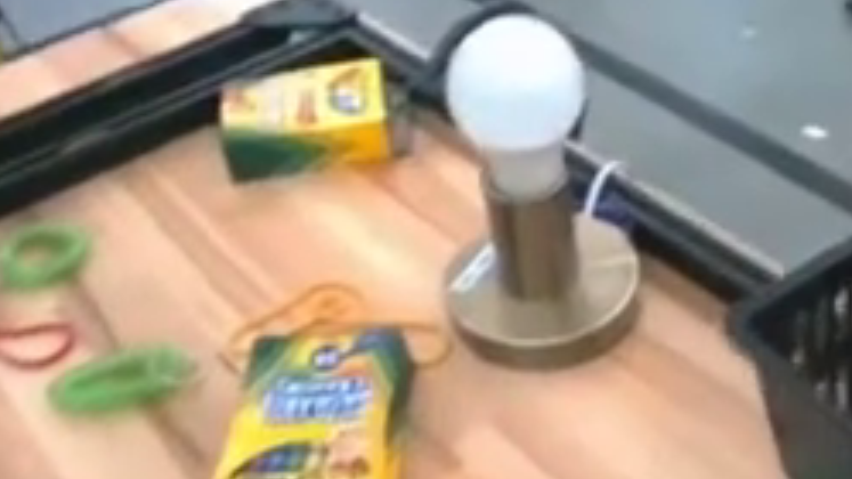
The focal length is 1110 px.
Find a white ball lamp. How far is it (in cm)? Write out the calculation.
Position in the image: (542, 282)
Endpoints: (532, 14), (547, 366)
Apparent size = sqrt((547 - 532)^2 + (366 - 14)^2) = 352 px
Physical size ≈ 15.9 cm
Depth = focal length * physical size / apparent size = 1110 * 15.9 / 352 = 50.1 cm
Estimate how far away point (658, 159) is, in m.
2.13
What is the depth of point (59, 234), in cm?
63.0
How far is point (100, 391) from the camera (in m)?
0.54
